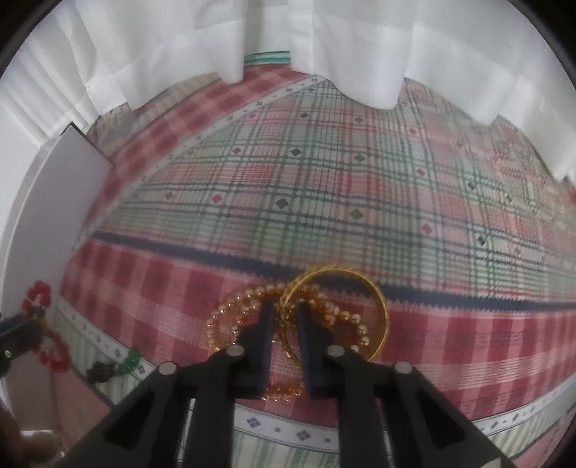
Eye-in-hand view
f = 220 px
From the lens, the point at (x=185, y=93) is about 250 millimetres away.
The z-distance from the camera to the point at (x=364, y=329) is 116 millimetres.
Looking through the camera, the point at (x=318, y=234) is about 145 millimetres away.
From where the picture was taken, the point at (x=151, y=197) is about 185 millimetres away.
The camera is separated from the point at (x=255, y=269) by 144 millimetres.
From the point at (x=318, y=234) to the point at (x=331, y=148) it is 78 millimetres.
